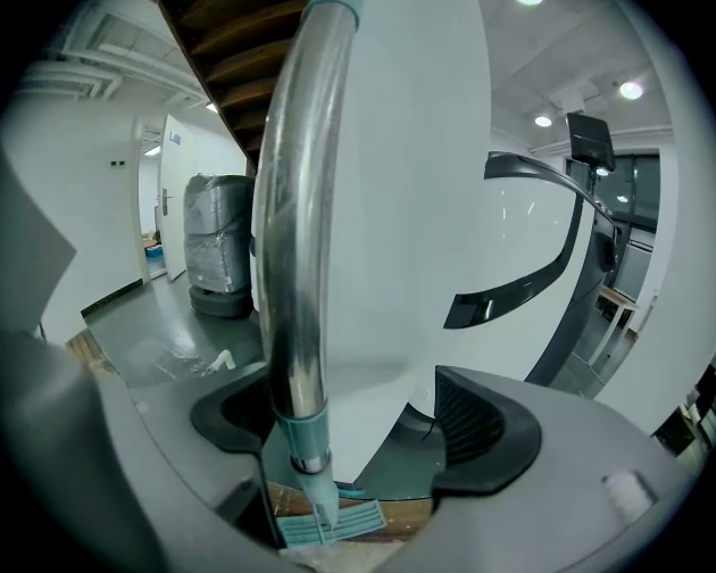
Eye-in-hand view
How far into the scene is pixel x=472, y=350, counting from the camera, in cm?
Around 39 centimeters
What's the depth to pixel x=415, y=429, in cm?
Around 51 centimeters
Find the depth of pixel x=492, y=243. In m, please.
Around 0.32 meters
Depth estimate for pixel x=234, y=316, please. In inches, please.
Around 45 inches
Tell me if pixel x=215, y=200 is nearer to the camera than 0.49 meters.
No
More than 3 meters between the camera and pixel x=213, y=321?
No
